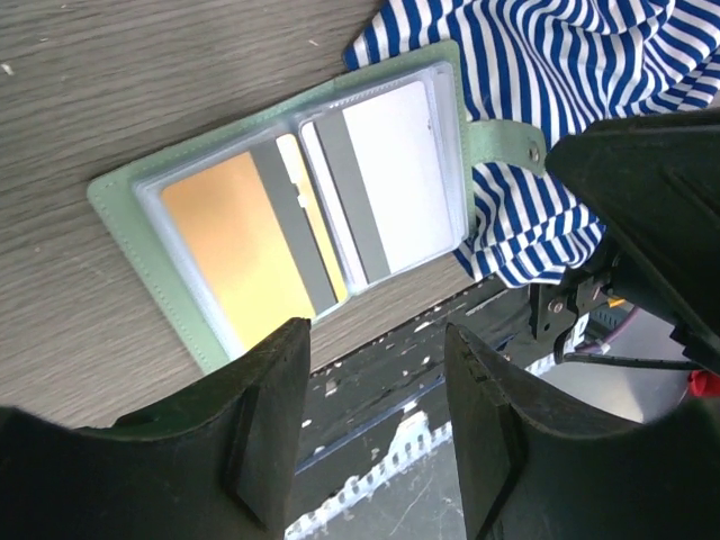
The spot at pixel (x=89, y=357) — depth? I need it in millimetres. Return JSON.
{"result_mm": 197}
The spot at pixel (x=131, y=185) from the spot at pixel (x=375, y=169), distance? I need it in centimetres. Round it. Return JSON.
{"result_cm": 9}
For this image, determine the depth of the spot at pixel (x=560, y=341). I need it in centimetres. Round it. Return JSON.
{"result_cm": 38}
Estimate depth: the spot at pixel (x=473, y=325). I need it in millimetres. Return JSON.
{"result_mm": 320}
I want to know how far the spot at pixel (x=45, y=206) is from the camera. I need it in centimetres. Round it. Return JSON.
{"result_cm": 17}
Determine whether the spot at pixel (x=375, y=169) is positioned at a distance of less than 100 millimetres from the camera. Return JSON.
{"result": false}
